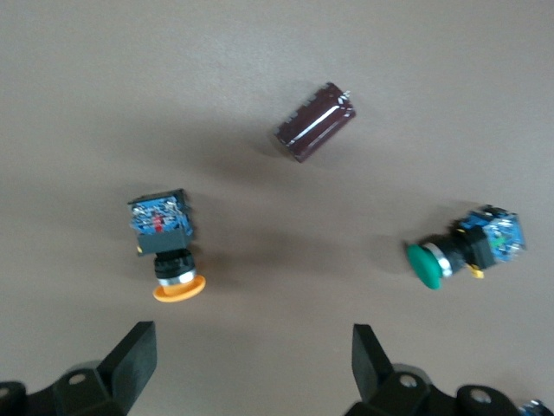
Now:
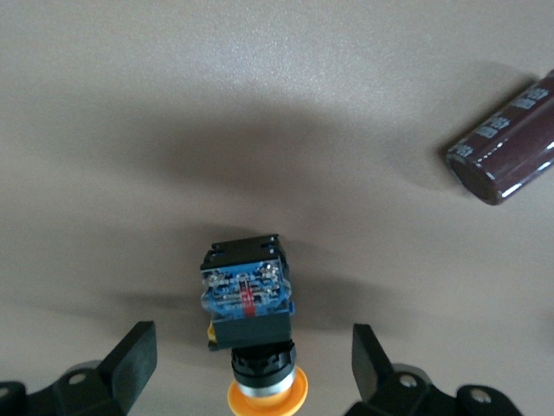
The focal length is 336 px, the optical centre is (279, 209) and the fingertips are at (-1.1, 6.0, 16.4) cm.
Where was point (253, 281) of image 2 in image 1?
[158, 211]
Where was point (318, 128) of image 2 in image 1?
[199, 122]
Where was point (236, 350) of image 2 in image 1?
[155, 258]
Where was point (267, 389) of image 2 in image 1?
[175, 279]
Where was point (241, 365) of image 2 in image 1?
[158, 265]
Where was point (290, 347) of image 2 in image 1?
[187, 254]
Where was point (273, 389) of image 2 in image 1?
[178, 279]
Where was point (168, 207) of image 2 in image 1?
[112, 172]
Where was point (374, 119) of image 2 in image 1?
[232, 115]
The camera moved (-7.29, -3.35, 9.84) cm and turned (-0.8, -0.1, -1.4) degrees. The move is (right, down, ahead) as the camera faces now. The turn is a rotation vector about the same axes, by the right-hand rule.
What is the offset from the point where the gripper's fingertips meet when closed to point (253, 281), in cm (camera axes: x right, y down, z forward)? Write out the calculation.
Match in image 1: (158, 211)
Lens distortion: small
Corrected for the turn = (158, 211) rotated by (0.8, 0.1, 1.4) degrees = (159, 203)
Disparity in x = 159 - 253 = -94 px
Pixels from centre = 159 - 279 = -120 px
Depth = (focal length × move right - pixels from centre × move ahead) / disparity = (336 × (-7.29) - (-120) × 9.84) / (-94) = (-2449.44 - (-1180.8)) / (-94) = -1268.64 / (-94) = 13.5 cm
Right of the camera = (x - centre x) × depth / focal length = (253 - 279) × 13.5 / 336 = -1.0 cm
Down from the camera = (y - centre y) × depth / focal length = (281 - 209) × 13.5 / 336 = 2.9 cm
Offset = (right, down, depth) - fingertips = (-1.0, 2.9, 13.5) - (-1.1, 6.0, 16.4) = (0.1, -3.1, -2.9) cm
Between the fingers? no
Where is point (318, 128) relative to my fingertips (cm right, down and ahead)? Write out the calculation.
Match in image 1: (199, 122)
Lens distortion: small
Corrected for the turn = (199, 122) rotated by (0.8, 0.1, 1.4) degrees = (202, 115)
Disparity in x = 202 - 318 = -116 px
Pixels from centre = 202 - 279 = -77 px
Depth = (focal length × move right - pixels from centre × move ahead) / disparity = (336 × (-7.29) - (-77) × 9.84) / (-116) = (-2449.44 - (-757.68)) / (-116) = -1691.76 / (-116) = 14.6 cm
Right of the camera = (x - centre x) × depth / focal length = (318 - 279) × 14.6 / 336 = 1.7 cm
Down from the camera = (y - centre y) × depth / focal length = (128 - 209) × 14.6 / 336 = -3.5 cm
Offset = (right, down, depth) - fingertips = (1.7, -3.5, 14.6) - (-1.1, 6.0, 16.4) = (2.8, -9.5, -1.8) cm
Between the fingers? no
